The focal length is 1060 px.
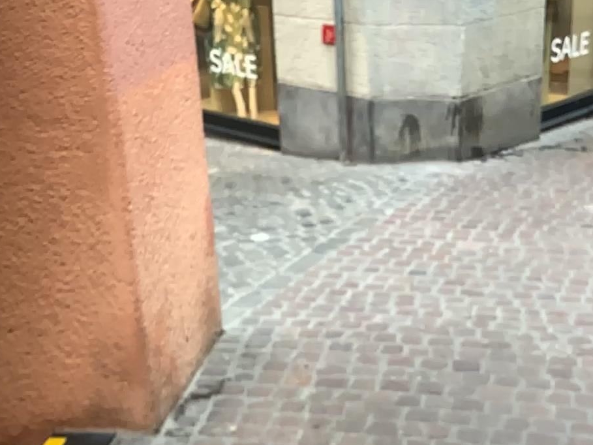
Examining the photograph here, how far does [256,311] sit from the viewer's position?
4.23 meters

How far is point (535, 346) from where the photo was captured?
3808mm

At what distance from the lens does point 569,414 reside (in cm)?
324

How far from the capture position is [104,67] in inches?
114

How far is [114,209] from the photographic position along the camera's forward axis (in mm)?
3021

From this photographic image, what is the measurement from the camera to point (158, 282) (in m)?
3.33

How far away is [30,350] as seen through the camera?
319cm
